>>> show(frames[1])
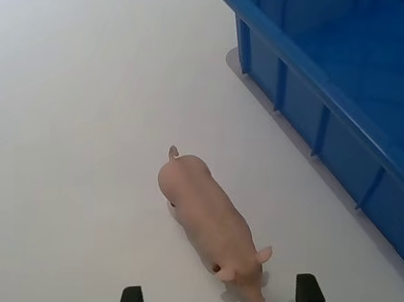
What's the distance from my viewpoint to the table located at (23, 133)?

29.5 centimetres

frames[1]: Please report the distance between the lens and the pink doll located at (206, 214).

19.6 centimetres

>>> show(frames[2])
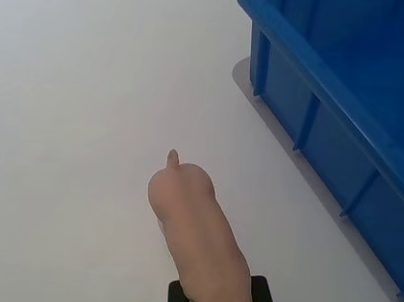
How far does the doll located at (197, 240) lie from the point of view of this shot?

15.5 centimetres

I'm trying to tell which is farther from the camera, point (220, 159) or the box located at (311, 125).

point (220, 159)

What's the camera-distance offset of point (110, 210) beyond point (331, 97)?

5.6 centimetres

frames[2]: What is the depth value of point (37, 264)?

19.1 centimetres

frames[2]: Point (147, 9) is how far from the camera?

29.2 centimetres

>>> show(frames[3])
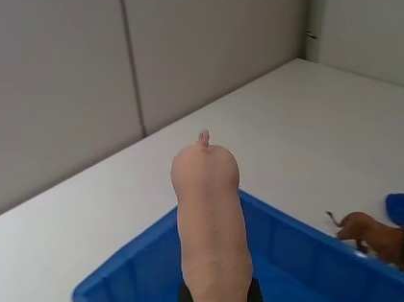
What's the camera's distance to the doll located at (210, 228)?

15.6 centimetres

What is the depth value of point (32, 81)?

43.0 centimetres

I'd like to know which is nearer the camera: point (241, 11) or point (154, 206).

point (154, 206)

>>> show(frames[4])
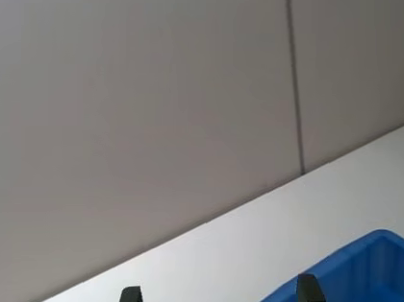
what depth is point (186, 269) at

47.3 centimetres

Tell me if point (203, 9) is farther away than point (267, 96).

nope

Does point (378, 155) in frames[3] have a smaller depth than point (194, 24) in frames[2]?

nope

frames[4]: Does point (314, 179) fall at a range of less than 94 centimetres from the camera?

yep

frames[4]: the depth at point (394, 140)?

64.3 centimetres

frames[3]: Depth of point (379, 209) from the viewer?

43.3 centimetres

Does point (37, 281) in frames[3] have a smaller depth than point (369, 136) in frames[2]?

nope

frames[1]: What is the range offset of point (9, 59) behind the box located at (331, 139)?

12.2 centimetres

